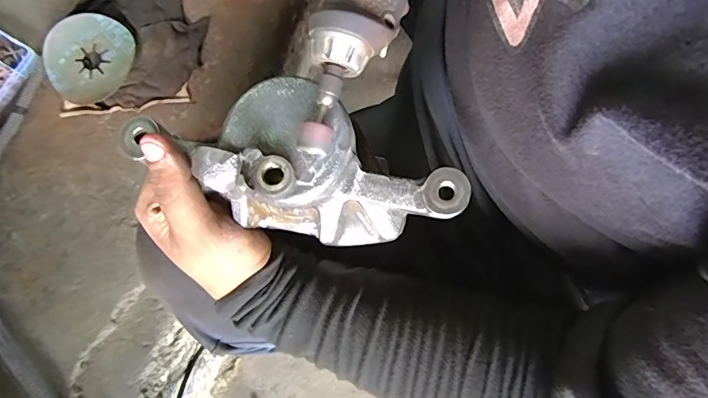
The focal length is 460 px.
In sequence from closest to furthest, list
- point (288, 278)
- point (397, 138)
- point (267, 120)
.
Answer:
point (267, 120), point (288, 278), point (397, 138)

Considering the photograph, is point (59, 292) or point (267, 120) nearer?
point (267, 120)

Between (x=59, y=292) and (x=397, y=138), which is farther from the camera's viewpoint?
(x=59, y=292)

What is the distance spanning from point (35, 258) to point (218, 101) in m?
0.278

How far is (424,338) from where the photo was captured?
245 mm

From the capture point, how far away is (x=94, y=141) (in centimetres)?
55.0

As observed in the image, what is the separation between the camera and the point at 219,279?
0.252m

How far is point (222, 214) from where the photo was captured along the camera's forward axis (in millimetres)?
244

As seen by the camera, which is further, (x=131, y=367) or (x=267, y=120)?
(x=131, y=367)

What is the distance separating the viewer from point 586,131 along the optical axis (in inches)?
5.31

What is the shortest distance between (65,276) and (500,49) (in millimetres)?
542

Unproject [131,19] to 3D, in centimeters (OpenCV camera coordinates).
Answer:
(-28.1, -22.7, 57.8)

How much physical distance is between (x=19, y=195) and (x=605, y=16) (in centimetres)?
63.1

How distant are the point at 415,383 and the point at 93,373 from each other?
16.95 inches

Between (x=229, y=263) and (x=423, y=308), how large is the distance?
0.110 meters

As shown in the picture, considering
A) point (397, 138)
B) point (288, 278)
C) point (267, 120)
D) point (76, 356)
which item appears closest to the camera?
point (267, 120)

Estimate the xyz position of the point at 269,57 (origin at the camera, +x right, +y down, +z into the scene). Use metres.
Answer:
(-0.105, -0.176, 0.570)

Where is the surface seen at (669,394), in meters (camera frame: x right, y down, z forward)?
(0.111, 0.069, 0.160)

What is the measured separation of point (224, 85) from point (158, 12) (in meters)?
0.128

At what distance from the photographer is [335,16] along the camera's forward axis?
19.4cm

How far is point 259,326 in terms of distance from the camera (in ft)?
0.855

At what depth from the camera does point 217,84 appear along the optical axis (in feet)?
1.843

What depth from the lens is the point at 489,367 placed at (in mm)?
232
